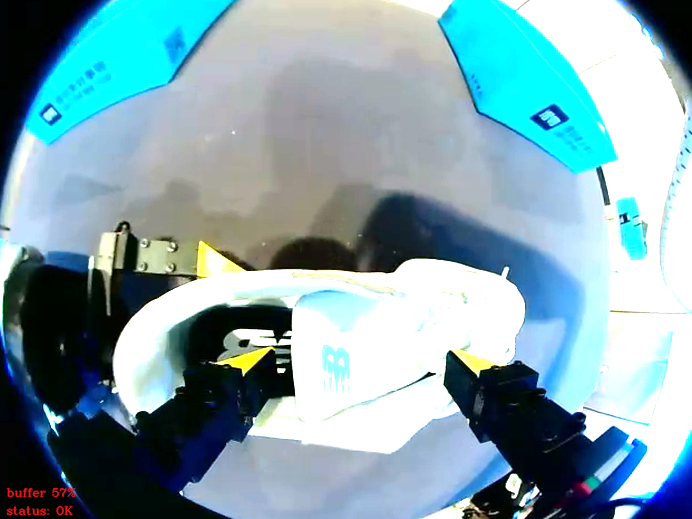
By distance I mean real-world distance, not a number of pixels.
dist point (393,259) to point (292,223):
9.1 centimeters
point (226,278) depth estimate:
8.8 centimeters
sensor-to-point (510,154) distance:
25.3 centimeters
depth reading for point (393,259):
20.1 centimeters
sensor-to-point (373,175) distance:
20.2 centimeters
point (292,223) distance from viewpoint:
18.4 centimeters
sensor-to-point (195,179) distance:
16.7 centimeters
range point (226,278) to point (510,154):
36.6 centimeters
